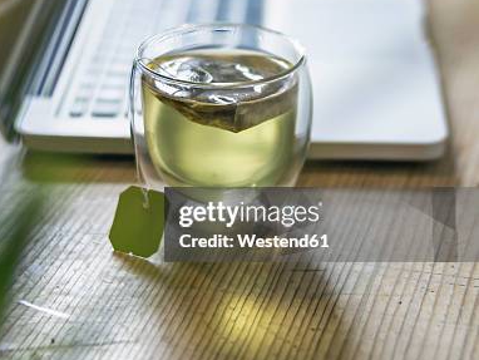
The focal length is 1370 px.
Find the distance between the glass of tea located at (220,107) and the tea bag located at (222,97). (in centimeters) Looks like 0.5 centimeters.
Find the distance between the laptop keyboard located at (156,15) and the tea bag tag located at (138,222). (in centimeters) Looks like 24.1 centimeters.
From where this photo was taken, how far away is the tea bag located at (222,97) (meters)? The tea bag located at (222,97) sits about 0.615 meters away.
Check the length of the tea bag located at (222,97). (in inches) 2.7 inches, roughly.
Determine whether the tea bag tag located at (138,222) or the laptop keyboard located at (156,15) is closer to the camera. The tea bag tag is nearer.
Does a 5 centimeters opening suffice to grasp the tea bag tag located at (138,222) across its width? Yes.
